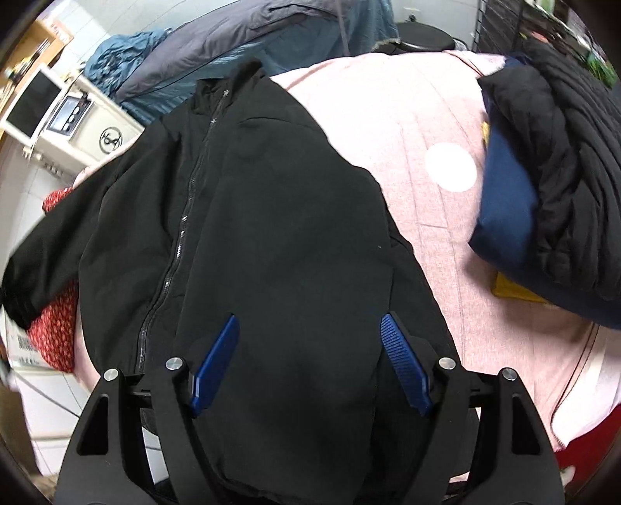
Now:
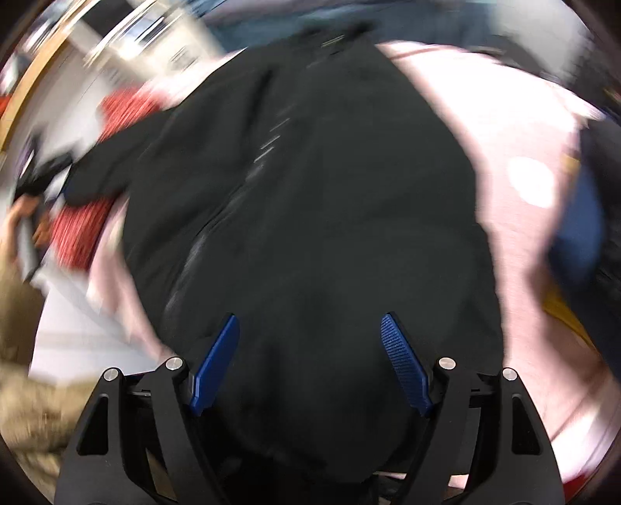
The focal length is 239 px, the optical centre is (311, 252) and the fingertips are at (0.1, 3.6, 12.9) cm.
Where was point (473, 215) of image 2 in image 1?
[388, 231]
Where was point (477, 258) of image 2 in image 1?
[403, 273]
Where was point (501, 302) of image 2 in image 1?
[442, 306]
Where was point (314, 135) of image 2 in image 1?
[222, 199]
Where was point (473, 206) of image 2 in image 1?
[386, 222]
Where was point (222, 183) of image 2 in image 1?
[155, 270]
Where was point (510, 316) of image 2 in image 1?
[457, 316]
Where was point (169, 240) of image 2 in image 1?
[122, 336]
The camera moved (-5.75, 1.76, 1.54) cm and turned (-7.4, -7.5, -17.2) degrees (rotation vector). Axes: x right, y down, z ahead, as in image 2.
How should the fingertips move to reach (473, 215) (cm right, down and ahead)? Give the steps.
Same point in image 1: (388, 231)
Lens distortion: too large to triangulate
Depth ≈ 21.3 cm
Right of the camera ≈ 17.7 cm
Down from the camera ≈ -4.0 cm
Offset = (right, down, depth) - fingertips = (17.7, -4.0, 21.3) - (0.1, 3.6, 12.9) = (17.6, -7.6, 8.4) cm
Would the fingertips close on that exact spot? no
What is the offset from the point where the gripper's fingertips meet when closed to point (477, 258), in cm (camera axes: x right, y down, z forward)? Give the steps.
Same point in image 1: (403, 273)
Lens distortion: too large to triangulate
Depth ≈ 21.0 cm
Right of the camera ≈ 17.8 cm
Down from the camera ≈ 0.7 cm
Offset = (right, down, depth) - fingertips = (17.8, 0.7, 21.0) - (0.1, 3.6, 12.9) = (17.7, -2.9, 8.1) cm
Would the fingertips close on that exact spot? no
